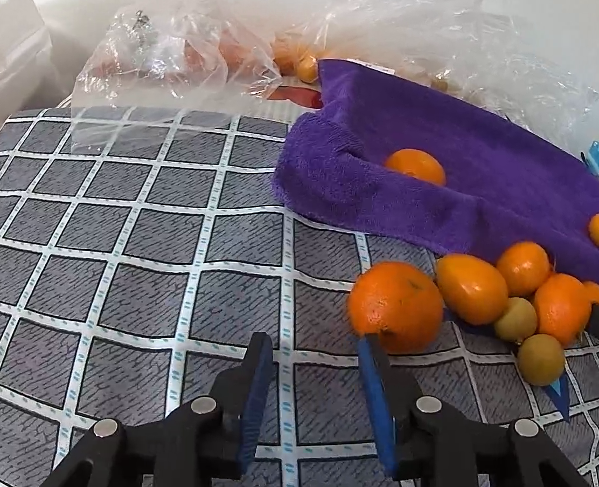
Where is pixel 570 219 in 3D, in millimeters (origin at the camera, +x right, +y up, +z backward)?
(269, 28, -249)

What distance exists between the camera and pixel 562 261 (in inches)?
6.64

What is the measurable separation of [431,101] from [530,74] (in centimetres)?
19.9

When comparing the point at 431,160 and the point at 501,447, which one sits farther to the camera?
the point at 431,160

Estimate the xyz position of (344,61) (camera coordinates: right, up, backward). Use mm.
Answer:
(43, 184, -296)

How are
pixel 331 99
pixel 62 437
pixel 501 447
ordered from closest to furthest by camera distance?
1. pixel 501 447
2. pixel 62 437
3. pixel 331 99

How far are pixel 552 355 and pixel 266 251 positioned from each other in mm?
151

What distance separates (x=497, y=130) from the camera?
30.8 cm

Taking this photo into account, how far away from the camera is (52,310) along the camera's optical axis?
116mm

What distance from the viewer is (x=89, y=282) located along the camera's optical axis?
0.427ft

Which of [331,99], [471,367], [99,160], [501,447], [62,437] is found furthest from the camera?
[331,99]

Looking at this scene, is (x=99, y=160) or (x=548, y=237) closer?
(x=548, y=237)

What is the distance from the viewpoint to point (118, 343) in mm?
115

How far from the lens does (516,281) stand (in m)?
0.155

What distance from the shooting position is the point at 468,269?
0.478ft

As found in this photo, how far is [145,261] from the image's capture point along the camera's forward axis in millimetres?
145

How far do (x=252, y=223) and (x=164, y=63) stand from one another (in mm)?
183

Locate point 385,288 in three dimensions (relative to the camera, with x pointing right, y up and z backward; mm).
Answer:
(33, -17, -125)

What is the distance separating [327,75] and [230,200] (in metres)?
0.189

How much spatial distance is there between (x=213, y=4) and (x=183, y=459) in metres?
0.381

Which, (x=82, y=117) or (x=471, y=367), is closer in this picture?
(x=471, y=367)

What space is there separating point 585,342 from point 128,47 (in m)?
0.425

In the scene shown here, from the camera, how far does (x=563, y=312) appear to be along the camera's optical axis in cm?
13.0
